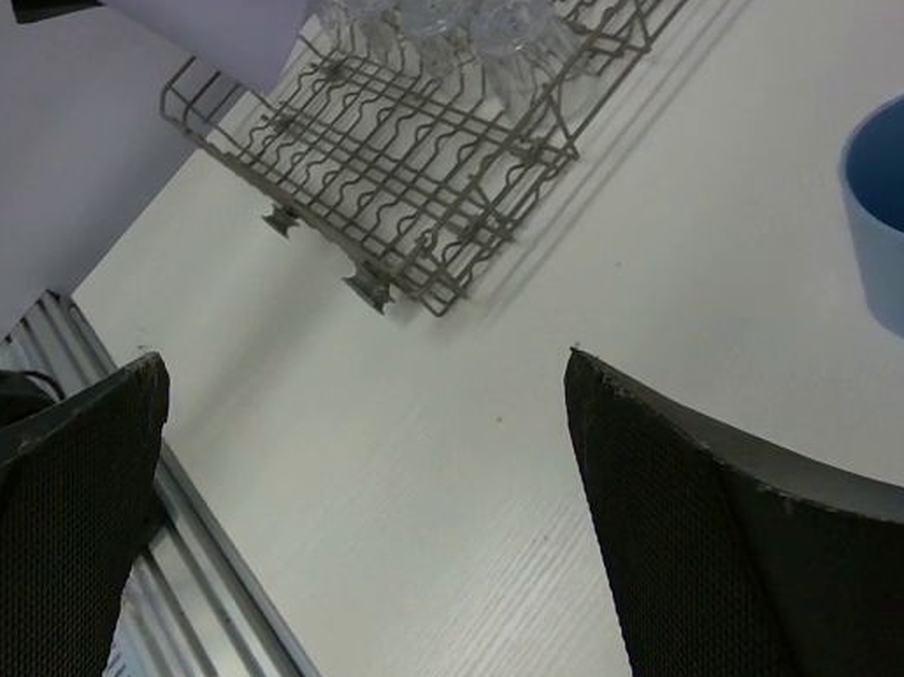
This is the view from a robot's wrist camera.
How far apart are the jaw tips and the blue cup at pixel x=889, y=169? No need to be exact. approximately 0.33 meters
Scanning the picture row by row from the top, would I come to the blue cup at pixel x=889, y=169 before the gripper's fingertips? yes
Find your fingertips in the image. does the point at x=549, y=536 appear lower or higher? lower
